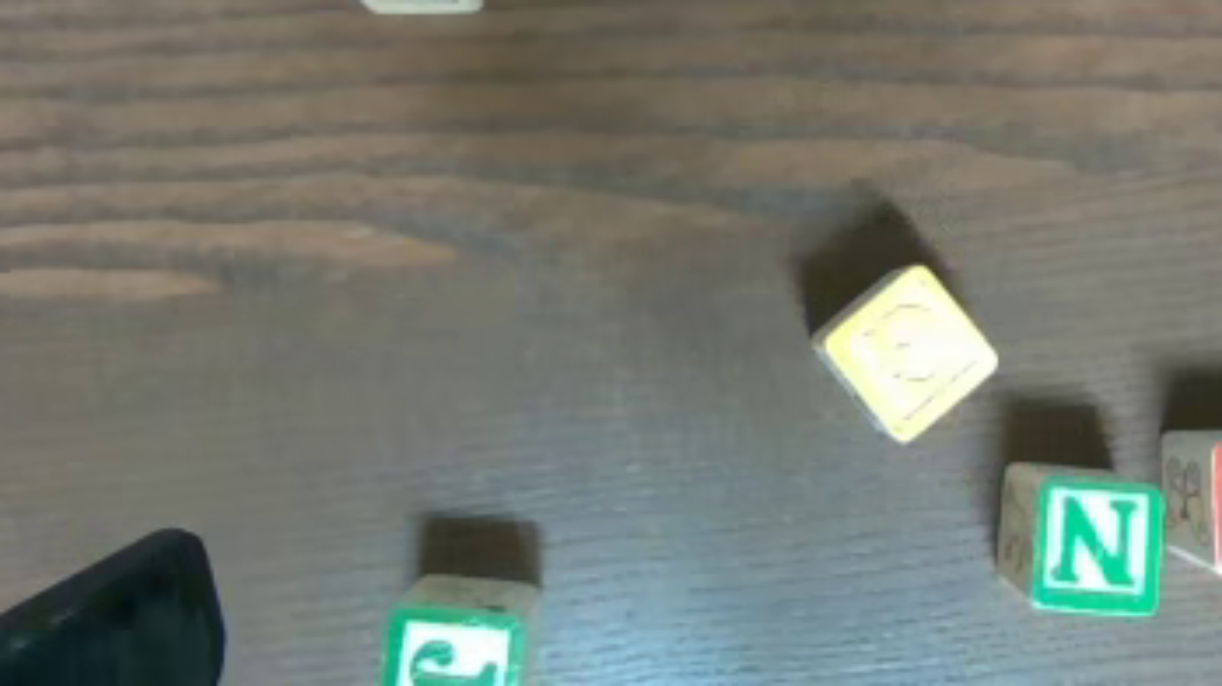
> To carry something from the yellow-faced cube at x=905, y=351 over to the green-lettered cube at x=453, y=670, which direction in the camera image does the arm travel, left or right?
left
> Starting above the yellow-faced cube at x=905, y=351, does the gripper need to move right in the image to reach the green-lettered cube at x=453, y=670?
no
